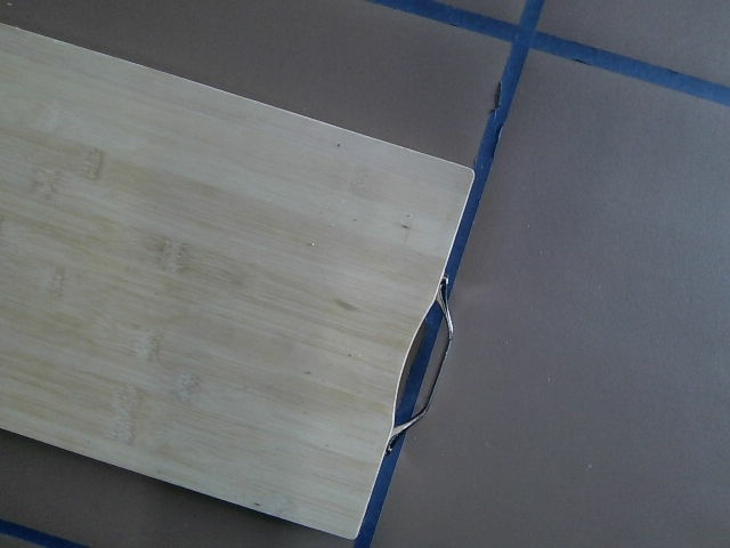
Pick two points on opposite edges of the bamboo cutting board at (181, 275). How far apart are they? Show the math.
Actual span ≈ 24.0 cm
Opposite edges: (122, 466), (238, 97)
Apparent span = √((238 - 122)² + (466 - 97)²) = 387 px
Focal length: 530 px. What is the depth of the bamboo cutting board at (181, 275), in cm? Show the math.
Distance from the camera = focal length × actual span / apparent span = 530 × 24.0 / 387 = 32.9 cm
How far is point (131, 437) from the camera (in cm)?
33.0
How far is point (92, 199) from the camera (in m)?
0.320
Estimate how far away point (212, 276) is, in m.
0.321
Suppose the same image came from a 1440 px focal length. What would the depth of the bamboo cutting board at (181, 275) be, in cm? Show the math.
Distance from the camera = focal length × actual span / apparent span = 1440 × 24.0 / 387 = 89.3 cm
